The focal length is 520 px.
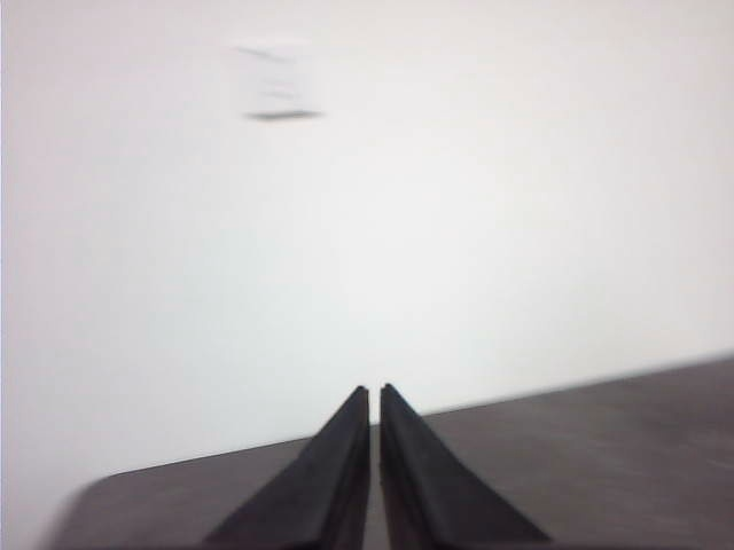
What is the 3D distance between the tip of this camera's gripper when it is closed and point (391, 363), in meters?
0.656

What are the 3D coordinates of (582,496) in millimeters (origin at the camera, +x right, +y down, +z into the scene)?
(235, 252, 596)

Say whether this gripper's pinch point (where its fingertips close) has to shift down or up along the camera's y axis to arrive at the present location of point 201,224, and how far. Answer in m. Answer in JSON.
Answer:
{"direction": "up", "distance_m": 0.097}

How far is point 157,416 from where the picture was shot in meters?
0.711

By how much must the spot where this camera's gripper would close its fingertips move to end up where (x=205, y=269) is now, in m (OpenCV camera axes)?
(-0.225, -0.038, 0.565)

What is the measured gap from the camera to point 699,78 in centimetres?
81.6

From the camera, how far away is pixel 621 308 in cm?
84.6

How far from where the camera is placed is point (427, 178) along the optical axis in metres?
0.738

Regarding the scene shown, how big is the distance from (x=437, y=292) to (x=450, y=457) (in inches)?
26.94

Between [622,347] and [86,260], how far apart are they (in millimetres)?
805

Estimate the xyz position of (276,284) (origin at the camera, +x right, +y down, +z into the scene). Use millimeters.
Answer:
(-135, 12, 712)

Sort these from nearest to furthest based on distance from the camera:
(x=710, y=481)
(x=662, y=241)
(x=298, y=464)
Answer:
(x=298, y=464) < (x=710, y=481) < (x=662, y=241)

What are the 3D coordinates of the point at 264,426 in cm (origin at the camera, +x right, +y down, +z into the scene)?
(-15.9, 21.7, 74.7)

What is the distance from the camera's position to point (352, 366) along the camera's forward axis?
0.757 metres

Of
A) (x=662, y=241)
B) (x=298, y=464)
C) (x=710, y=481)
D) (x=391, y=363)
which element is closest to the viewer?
(x=298, y=464)

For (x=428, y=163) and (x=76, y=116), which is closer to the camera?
(x=76, y=116)

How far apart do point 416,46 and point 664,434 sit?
620 mm

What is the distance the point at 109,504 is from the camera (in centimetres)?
66.1

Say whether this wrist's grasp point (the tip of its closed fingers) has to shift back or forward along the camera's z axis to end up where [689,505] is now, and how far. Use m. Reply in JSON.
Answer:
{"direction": "forward", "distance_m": 0.441}

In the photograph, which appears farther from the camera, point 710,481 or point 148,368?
point 148,368

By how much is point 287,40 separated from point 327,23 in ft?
0.188

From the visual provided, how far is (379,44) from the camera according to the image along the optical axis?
69.4 centimetres

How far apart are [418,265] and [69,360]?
478 millimetres

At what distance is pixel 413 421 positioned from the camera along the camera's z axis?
4.03 inches

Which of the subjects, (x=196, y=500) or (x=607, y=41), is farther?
(x=607, y=41)

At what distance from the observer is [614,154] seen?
2.625 feet
